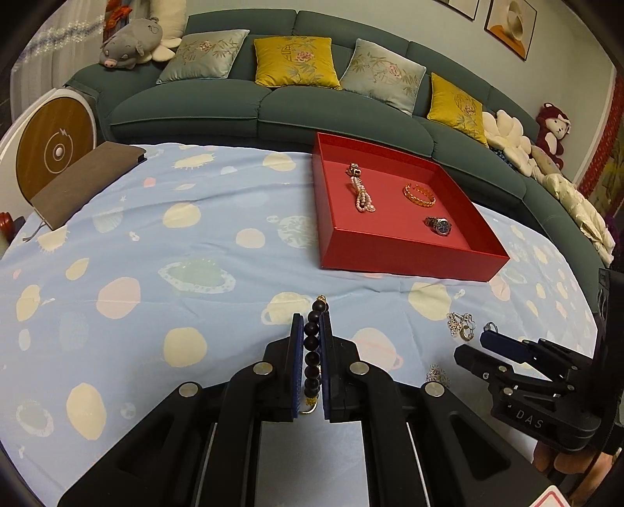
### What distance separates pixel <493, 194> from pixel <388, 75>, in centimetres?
about 79.8 cm

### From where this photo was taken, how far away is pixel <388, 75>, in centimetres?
about 91.4 cm

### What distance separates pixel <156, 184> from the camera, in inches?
about 10.3 in

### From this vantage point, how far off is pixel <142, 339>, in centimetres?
about 14.3 cm

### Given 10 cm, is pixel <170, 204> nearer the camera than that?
no

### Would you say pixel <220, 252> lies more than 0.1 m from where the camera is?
yes

